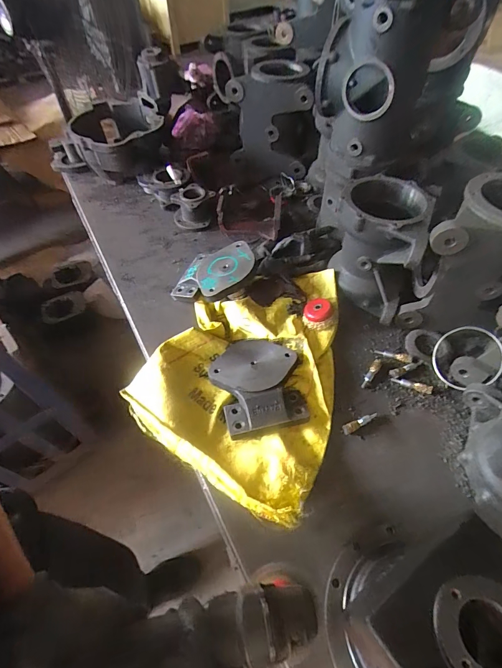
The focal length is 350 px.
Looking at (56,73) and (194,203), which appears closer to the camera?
(194,203)

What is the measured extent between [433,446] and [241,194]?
0.759 meters

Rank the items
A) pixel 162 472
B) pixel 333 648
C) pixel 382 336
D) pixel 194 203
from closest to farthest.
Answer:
pixel 333 648 → pixel 382 336 → pixel 194 203 → pixel 162 472

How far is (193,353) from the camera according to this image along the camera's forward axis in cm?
70.8

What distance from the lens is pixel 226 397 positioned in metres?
0.654

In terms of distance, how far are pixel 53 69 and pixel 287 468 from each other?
82.45 inches

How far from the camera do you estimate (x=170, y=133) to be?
1026mm

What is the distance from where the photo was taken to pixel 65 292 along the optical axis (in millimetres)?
1586

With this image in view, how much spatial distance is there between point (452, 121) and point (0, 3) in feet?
6.566

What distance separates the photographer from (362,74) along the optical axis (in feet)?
2.021

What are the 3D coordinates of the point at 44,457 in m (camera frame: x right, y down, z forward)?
(-0.629, 0.377, 1.074)

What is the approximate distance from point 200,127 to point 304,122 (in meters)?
0.347

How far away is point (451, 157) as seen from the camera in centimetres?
71.7

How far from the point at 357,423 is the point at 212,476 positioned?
266mm

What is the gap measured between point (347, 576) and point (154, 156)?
1084 millimetres

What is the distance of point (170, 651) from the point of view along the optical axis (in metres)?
0.318

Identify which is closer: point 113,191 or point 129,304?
point 129,304

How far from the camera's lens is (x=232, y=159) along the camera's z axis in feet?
3.624

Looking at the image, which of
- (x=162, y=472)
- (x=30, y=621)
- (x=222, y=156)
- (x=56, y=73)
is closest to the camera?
(x=30, y=621)

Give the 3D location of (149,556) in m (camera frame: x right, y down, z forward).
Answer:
(-0.312, 0.685, 1.082)

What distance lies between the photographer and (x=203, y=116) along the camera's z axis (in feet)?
3.473

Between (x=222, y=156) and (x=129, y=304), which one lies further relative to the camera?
(x=222, y=156)

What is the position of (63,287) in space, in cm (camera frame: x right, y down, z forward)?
(-85.0, -21.0, 159.6)
